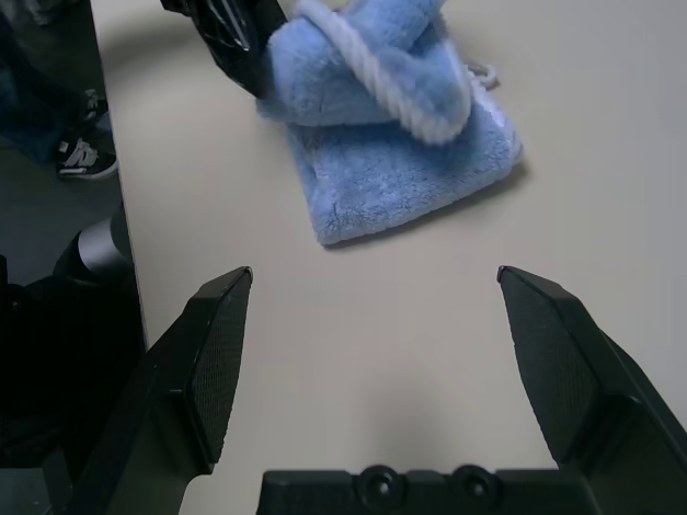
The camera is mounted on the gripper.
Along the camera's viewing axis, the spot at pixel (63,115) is 1213 mm out.
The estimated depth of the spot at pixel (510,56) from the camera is 276 mm.
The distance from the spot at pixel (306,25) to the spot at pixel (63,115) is 1305 mm.
